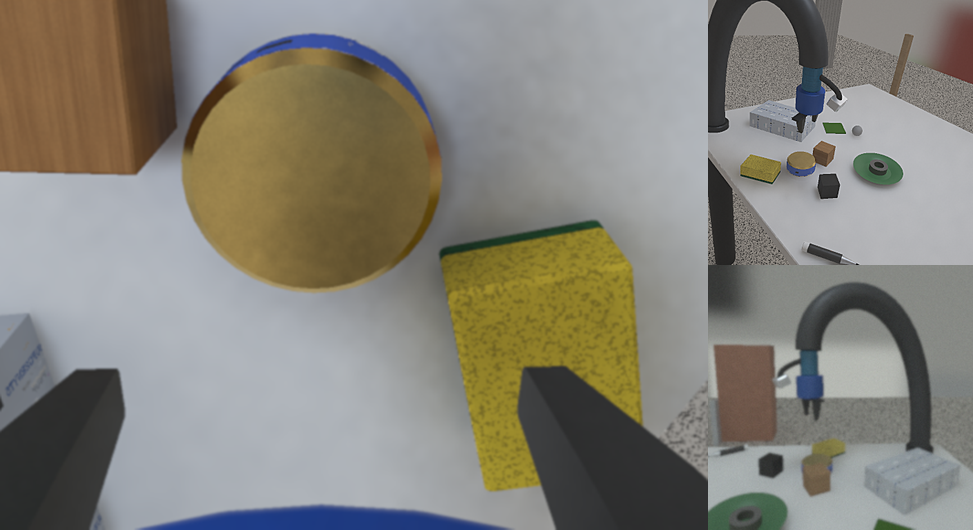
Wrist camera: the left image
1. Is 5.7 cm more than the distance from the fingertips to the cube seen at (x=60, y=74)?
No.
2. how far is the can in front of gripper along the direction its pointing
Round it.
Approximately 12 cm.
